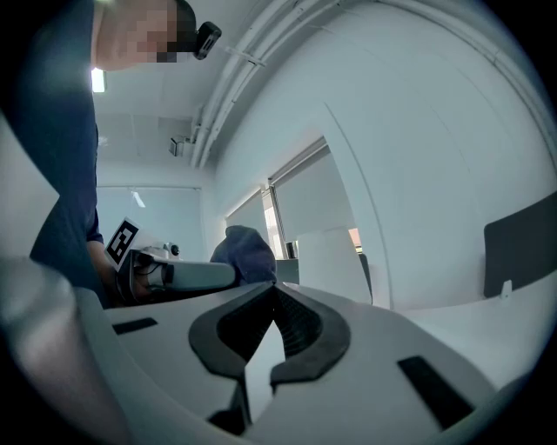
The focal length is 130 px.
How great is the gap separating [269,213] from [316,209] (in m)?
0.574

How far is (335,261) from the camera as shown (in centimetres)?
23.1

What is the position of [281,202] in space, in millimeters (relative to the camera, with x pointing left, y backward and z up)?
(-27, -1210, 166)

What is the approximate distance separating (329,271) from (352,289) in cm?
6.1

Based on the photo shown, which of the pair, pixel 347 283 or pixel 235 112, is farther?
pixel 235 112

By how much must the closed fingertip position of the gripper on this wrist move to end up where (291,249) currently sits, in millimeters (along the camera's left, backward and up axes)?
(-136, -1137, -237)

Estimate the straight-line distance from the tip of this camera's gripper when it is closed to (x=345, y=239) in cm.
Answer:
18.6

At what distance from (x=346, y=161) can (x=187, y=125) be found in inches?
117.70

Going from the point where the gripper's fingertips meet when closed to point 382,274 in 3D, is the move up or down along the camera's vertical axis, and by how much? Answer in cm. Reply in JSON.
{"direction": "down", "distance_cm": 18.2}

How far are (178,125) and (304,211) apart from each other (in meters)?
2.908

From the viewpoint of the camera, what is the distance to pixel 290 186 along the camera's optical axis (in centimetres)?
111.2

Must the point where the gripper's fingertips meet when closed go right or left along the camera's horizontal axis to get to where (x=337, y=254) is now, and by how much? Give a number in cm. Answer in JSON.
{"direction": "right", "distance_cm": 11.7}

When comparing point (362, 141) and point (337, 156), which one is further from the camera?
point (337, 156)

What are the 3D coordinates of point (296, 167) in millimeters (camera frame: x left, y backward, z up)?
(-147, -1044, 438)

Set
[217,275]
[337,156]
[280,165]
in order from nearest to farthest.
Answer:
1. [217,275]
2. [337,156]
3. [280,165]

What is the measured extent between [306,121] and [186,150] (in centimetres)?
232.0

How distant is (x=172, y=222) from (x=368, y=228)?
2.522 metres

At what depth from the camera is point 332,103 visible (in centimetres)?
57.3

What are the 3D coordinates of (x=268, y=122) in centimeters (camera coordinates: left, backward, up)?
(9.2, -103.8, 89.4)

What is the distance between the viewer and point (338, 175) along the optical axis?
76.9cm

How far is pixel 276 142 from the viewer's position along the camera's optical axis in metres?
0.972

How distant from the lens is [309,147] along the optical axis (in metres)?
0.898

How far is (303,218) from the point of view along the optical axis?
3.345 feet

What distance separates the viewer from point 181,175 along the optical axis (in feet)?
6.594

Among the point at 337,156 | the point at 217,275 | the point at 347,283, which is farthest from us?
the point at 337,156

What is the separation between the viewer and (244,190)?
145.1cm
